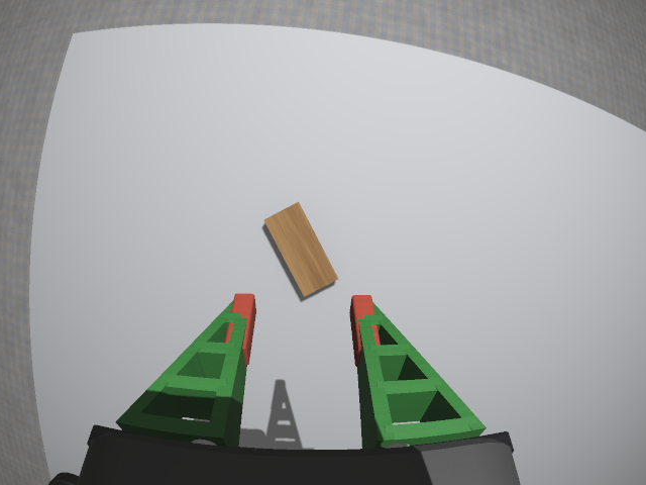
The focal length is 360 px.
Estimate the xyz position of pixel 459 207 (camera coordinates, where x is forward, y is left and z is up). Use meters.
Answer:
(0.311, -0.125, 0.032)

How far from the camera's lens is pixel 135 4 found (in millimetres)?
865

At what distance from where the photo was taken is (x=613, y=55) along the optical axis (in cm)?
94.8

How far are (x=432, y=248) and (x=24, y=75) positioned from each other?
4.592 feet

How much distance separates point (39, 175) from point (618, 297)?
0.669 metres

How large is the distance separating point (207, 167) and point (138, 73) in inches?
5.01

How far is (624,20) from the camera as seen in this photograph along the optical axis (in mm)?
948

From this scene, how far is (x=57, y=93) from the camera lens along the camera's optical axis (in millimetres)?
287

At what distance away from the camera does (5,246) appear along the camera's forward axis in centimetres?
87.2

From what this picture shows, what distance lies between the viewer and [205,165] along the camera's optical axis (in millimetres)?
299

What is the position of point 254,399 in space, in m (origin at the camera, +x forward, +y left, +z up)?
(0.309, 0.062, -0.147)

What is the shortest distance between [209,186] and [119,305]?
0.476 ft

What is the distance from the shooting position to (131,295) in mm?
300

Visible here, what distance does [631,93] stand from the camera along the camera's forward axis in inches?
37.67

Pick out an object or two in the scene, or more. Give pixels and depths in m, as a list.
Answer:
- block [301, 249]: 0.288 m
